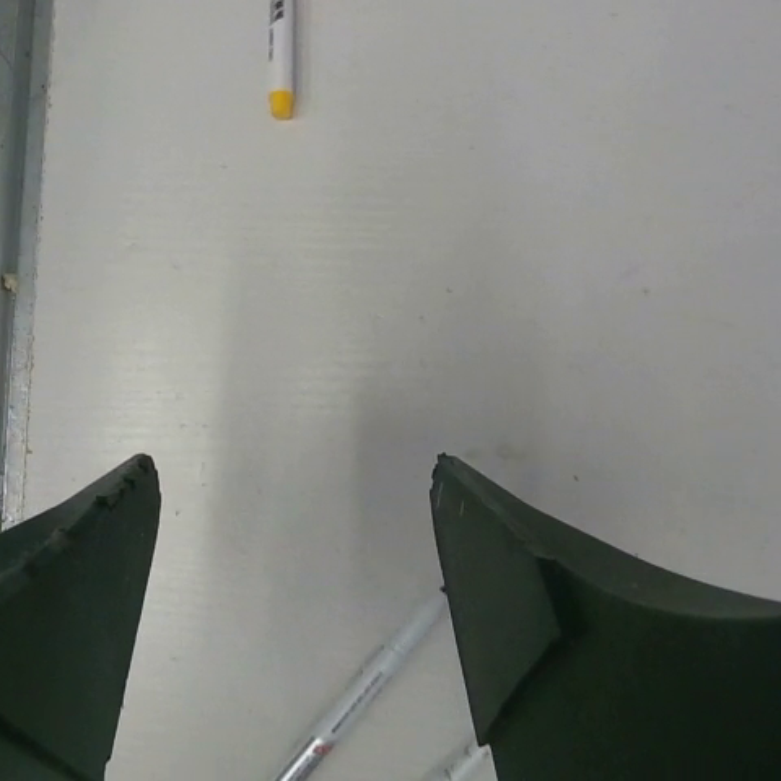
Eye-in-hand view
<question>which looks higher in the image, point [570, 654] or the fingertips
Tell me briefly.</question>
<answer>In the image, the fingertips appear higher than point [570, 654].</answer>
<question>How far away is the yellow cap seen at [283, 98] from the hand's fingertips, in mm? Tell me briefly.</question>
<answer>My estimate: 176mm.</answer>
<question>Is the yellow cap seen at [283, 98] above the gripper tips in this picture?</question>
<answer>Yes.</answer>
